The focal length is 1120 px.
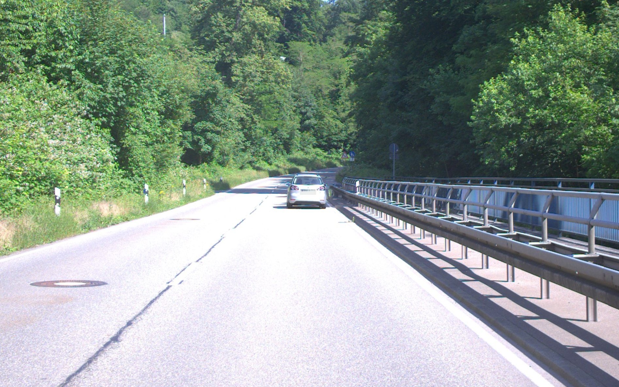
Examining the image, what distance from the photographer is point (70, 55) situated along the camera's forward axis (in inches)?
1658

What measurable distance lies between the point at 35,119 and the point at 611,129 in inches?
713

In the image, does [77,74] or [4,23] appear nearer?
[4,23]

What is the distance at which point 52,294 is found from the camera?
1436 centimetres

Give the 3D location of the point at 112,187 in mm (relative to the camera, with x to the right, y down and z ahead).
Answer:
(-6702, -205, 37924)

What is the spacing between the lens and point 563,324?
1084 cm

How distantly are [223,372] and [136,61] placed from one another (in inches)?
1467

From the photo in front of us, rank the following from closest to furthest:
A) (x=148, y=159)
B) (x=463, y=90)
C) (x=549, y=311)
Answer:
1. (x=549, y=311)
2. (x=148, y=159)
3. (x=463, y=90)

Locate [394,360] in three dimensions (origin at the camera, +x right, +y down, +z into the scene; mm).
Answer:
(705, 1380, 9327)

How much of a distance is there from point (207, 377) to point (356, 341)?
6.99ft

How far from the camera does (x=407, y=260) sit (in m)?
19.7

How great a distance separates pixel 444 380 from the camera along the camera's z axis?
8472 millimetres

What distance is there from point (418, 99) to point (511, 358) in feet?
212

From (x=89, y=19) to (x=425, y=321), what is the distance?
115 ft

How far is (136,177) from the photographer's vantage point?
44.9 m

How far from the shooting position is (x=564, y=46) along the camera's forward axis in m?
38.3

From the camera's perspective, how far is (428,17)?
71.8 meters

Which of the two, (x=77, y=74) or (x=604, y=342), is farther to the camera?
(x=77, y=74)

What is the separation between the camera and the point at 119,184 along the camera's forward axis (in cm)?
3832

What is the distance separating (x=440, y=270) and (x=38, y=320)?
732cm

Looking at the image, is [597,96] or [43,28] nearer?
[597,96]

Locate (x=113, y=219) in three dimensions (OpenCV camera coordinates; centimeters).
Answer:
(-561, 74, 3197)

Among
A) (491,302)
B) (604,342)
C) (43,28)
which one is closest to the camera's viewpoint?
(604,342)
